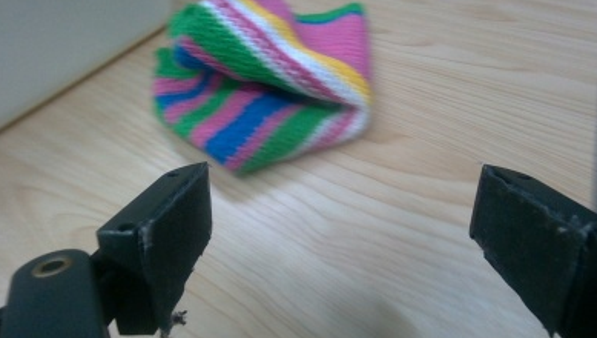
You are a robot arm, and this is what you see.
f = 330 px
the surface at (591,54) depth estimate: 0.227 m
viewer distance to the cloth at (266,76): 0.162 m
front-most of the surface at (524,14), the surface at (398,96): The surface at (398,96)
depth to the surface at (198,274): 0.141 m
